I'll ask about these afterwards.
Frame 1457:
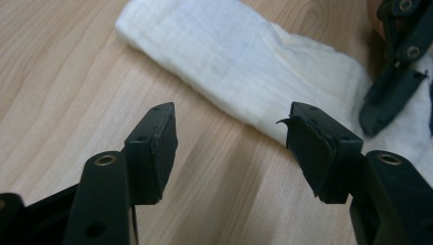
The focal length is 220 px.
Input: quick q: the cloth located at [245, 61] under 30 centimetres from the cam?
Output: yes
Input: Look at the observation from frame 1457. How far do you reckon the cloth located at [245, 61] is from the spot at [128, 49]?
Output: about 7.8 centimetres
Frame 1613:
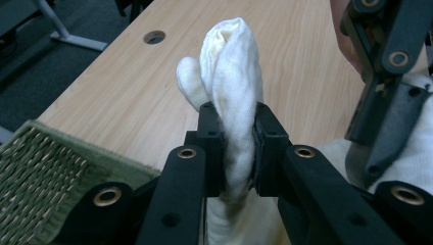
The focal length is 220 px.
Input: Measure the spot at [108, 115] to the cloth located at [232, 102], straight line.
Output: about 33.9 centimetres
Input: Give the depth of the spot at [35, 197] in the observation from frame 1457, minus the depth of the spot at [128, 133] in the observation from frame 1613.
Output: -24.4 centimetres
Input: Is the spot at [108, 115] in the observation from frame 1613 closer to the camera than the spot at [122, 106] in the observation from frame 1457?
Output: no
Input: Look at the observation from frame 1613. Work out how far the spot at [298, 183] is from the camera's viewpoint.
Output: about 6.4 centimetres
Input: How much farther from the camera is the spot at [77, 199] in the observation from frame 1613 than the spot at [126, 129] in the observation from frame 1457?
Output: 17.0 centimetres
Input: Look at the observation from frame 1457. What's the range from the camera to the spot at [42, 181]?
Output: about 11.1 centimetres
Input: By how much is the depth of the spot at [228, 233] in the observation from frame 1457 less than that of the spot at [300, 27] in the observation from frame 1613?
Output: 35.5 centimetres
